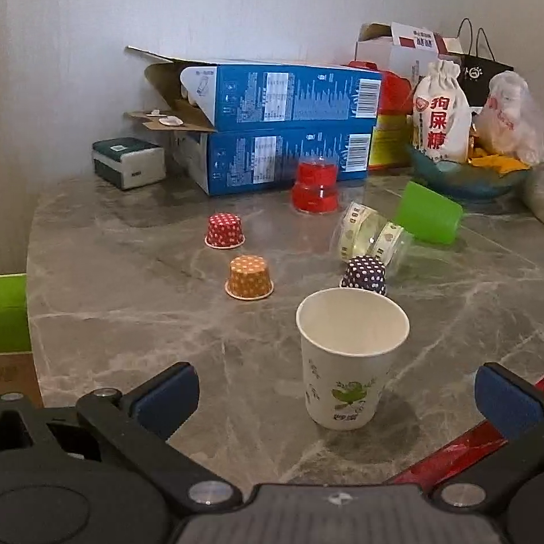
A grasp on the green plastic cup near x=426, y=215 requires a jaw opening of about 84mm.
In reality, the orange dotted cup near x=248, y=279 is 42mm wide.
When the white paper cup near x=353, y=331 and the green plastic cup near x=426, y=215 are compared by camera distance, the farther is the green plastic cup.
